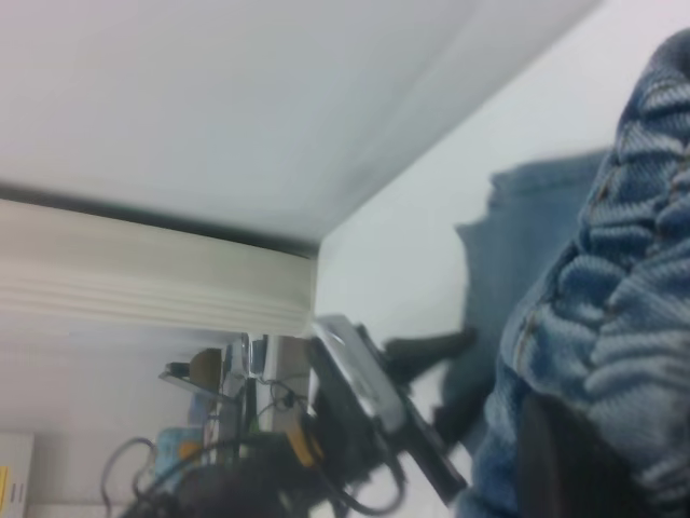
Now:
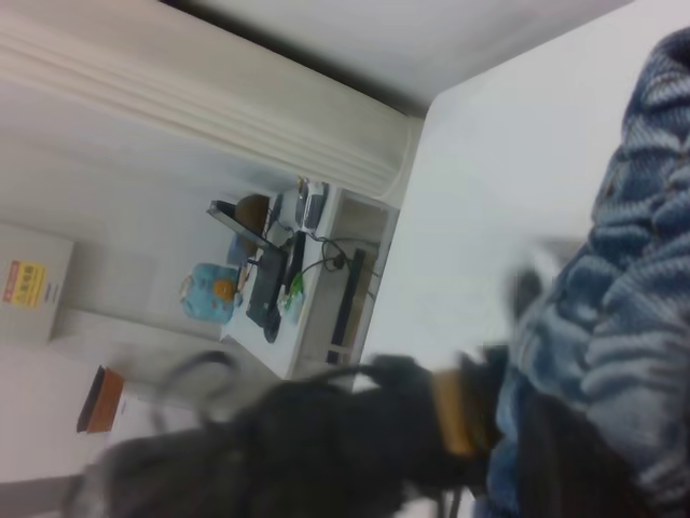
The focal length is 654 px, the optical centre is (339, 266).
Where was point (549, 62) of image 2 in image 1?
[390, 204]
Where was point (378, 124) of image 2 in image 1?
[283, 272]
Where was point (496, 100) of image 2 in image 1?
[362, 240]
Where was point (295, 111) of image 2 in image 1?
[205, 277]
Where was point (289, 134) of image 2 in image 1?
[203, 297]
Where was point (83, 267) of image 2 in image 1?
[45, 459]
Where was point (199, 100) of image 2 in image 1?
[115, 286]
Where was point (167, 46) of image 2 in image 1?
[79, 246]
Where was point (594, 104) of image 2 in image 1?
[422, 235]
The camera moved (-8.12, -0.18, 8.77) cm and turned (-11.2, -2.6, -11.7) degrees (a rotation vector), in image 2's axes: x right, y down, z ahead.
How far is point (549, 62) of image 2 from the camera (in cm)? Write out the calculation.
In image 1: (390, 204)
Lens distortion: small
Corrected for the turn = (390, 204) rotated by (11.2, 2.6, 11.7) degrees = (448, 87)
Parallax in x = 448 − 549 = -101 px
Pixels from centre = 448 − 339 = 109 px
Depth = (focal length × move right − pixels from centre × move ahead) / parallax = (654 × (-8.12) − 109 × 8.77) / (-101) = (-5310.48 − 955.93) / (-101) = -6266.41 / (-101) = 62.0 cm
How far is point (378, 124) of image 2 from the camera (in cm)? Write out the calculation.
In image 1: (283, 272)
Lens distortion: small
Corrected for the turn = (283, 272) rotated by (11.2, 2.6, 11.7) degrees = (325, 135)
Parallax in x = 325 − 378 = -53 px
Pixels from centre = 325 − 339 = -14 px
Depth = (focal length × move right − pixels from centre × move ahead) / parallax = (654 × (-8.12) − (-14) × 8.77) / (-53) = (-5310.48 − (-122.78)) / (-53) = -5187.7 / (-53) = 97.9 cm
